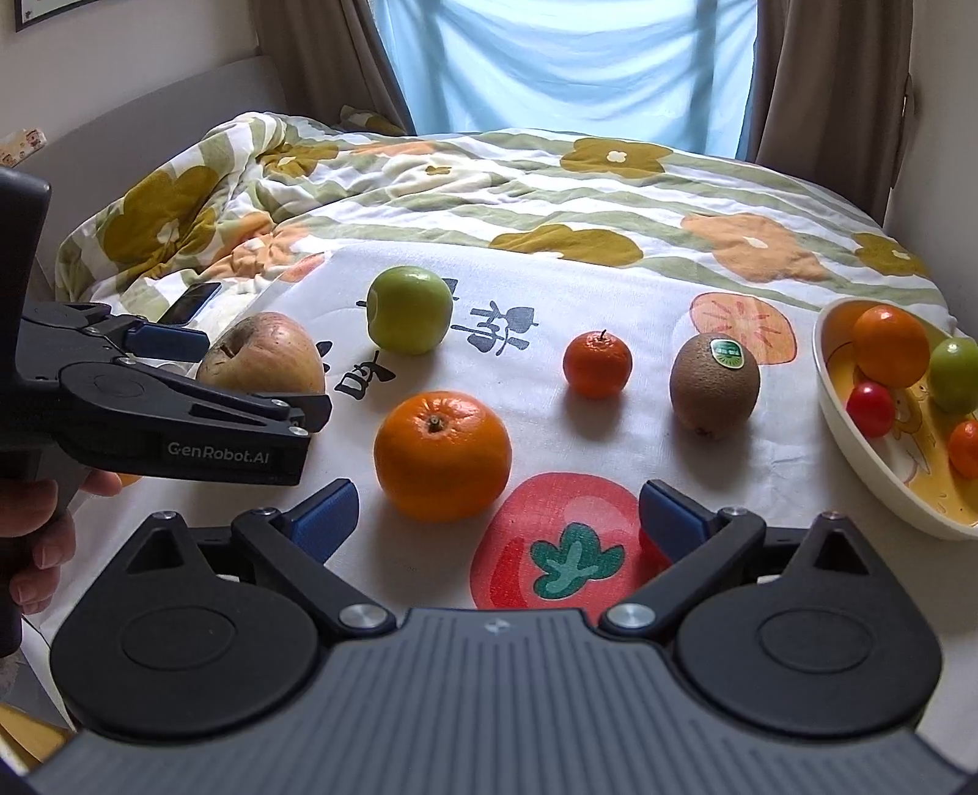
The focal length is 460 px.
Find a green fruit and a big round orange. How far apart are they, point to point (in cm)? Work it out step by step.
Green fruit: at (409, 302), depth: about 25.2 cm
Big round orange: at (443, 451), depth: about 17.3 cm
Difference across the image: about 7.6 cm
Depth difference = 25.2 - 17.3 = 7.9 cm
Distance = sqrt(difference across the image^2 + depth difference^2) = sqrt(7.6^2 + 7.9^2) = 11.0 cm
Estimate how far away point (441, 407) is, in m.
0.185
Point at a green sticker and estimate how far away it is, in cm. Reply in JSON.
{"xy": [728, 351], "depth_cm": 21.0}
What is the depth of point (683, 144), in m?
1.318
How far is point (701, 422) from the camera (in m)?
0.204
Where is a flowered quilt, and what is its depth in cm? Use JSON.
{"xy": [256, 205], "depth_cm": 88.8}
